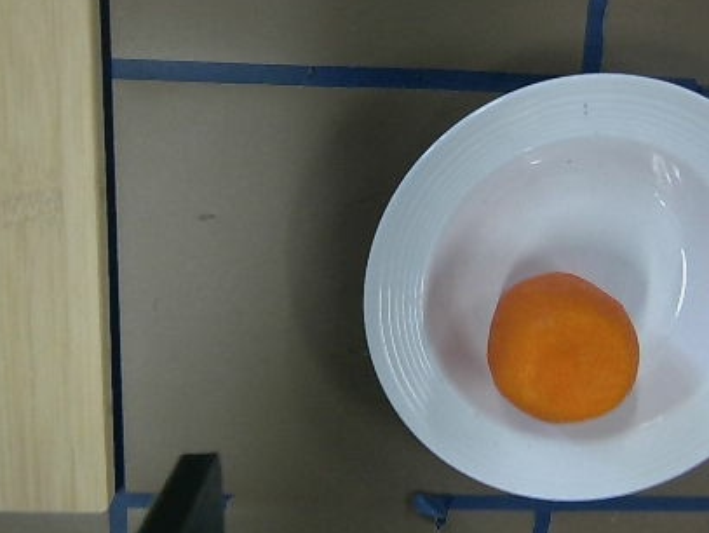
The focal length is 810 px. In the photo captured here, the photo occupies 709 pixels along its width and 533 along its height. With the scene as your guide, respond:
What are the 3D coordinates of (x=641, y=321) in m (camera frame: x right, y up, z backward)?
(0.153, -0.029, -0.428)

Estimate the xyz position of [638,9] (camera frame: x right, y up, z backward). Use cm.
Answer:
(13.9, 12.6, -38.5)

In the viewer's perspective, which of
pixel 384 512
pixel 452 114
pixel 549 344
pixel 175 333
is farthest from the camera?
pixel 384 512

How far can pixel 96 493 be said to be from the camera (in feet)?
1.45

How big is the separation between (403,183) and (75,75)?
0.16 m

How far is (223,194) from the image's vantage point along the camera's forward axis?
0.41 metres

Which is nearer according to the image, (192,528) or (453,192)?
(192,528)

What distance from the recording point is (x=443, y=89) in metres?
0.40

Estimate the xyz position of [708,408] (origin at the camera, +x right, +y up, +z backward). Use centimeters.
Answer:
(18.4, -7.4, -42.0)

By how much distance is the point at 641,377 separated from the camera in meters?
0.43

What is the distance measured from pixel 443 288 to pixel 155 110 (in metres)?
0.17

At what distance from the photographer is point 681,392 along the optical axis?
0.42 meters

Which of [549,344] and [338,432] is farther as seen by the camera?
[338,432]

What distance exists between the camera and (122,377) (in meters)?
0.44

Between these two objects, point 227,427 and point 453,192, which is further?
point 227,427

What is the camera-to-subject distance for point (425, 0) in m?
0.38

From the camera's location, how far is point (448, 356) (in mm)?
413

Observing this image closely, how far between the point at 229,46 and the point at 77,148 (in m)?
0.09

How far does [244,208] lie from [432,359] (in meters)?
0.12

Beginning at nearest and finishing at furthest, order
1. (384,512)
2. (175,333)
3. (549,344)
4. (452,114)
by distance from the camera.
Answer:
1. (549,344)
2. (452,114)
3. (175,333)
4. (384,512)

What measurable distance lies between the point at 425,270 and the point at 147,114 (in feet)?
0.51

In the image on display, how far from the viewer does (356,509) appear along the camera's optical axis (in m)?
0.46

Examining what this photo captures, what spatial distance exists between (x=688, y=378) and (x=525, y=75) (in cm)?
18.0
